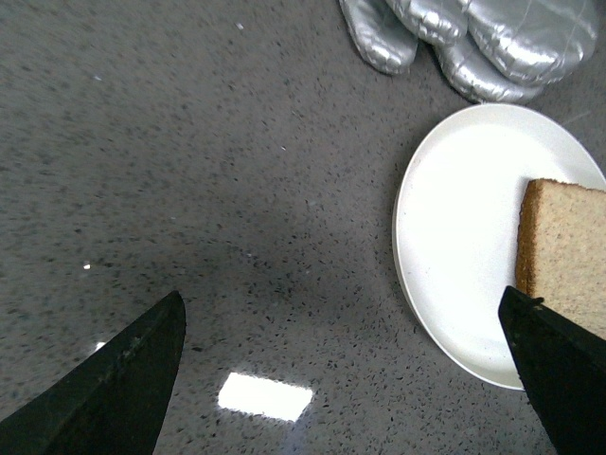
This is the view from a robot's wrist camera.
<question>Is the plate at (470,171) less than 10 cm from the gripper's fingertips? True or false?</question>
<answer>False</answer>
<question>The bread closer than 30 cm to the fingertips? True or false?</question>
<answer>True</answer>
